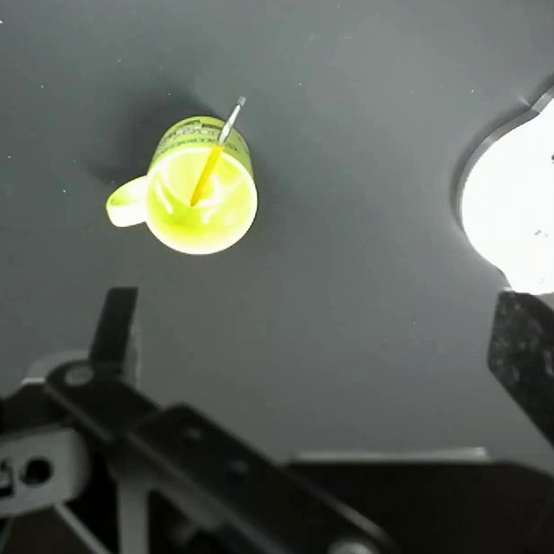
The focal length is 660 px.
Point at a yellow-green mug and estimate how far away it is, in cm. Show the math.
Position in the image: (196, 230)
Edge pixels: (153, 157), (242, 236)
Size in pixels = √((242 - 153)² + (236 - 157)²) = 119 px
Physical size ≈ 9.0 cm
Distance from the camera = focal length × physical size / size in pixels = 660 × 9.0 / 119 = 49.9 cm
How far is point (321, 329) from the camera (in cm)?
64.9
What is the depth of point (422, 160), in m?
0.57
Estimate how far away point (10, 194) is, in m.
0.60
